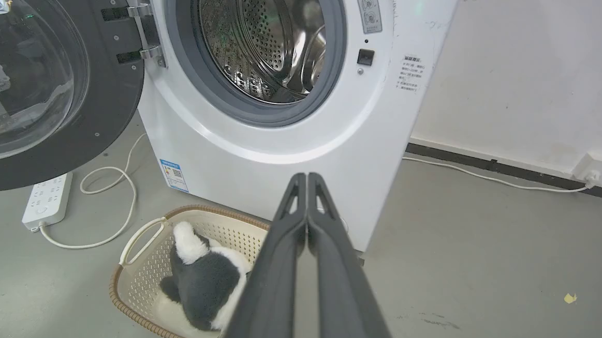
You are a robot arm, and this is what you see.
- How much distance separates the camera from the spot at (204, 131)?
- I'd say 577 mm.
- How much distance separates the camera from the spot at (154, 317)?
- I'd say 493 mm.
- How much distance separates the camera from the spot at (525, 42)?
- I'd say 676 mm.
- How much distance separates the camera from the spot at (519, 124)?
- I'd say 803 mm.
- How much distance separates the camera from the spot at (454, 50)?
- I'd say 753 mm.
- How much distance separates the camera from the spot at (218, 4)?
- I'd say 530 mm.
